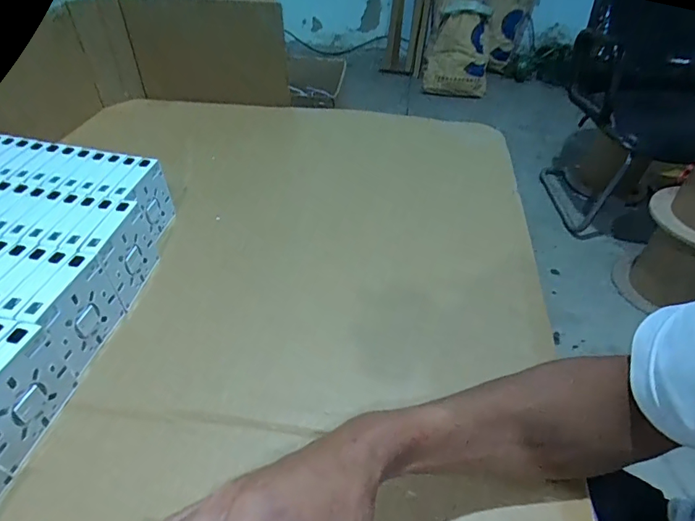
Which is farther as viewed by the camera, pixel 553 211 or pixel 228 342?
pixel 553 211

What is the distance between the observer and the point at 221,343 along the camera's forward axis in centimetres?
45.0

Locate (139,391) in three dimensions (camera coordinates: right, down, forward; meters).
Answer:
(-0.193, 0.121, 0.409)

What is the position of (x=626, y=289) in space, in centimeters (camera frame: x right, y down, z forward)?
(104.4, 11.0, 165.4)

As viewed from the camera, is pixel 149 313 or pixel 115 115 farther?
pixel 115 115

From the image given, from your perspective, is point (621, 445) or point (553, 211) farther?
point (553, 211)

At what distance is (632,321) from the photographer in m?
1.529

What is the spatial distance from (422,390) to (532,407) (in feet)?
0.413

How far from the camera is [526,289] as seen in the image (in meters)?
0.502

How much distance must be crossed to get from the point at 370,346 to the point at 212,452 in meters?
0.173

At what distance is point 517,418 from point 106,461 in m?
0.326

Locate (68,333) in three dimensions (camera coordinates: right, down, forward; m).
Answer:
(-0.253, 0.066, 0.400)

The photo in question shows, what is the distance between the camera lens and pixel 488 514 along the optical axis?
13.07 inches

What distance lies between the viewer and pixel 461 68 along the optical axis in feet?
7.129

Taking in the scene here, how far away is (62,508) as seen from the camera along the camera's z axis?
13.27 inches

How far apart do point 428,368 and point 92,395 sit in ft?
1.049

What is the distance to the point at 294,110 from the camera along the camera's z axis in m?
0.822

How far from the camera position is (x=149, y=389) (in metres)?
0.411

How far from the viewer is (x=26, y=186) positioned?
495 millimetres

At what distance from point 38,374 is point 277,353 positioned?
199 mm

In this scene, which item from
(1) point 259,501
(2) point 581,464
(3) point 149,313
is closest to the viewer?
(1) point 259,501

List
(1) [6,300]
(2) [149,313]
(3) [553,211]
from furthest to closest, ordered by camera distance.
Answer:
(3) [553,211], (2) [149,313], (1) [6,300]

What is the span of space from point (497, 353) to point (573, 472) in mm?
149
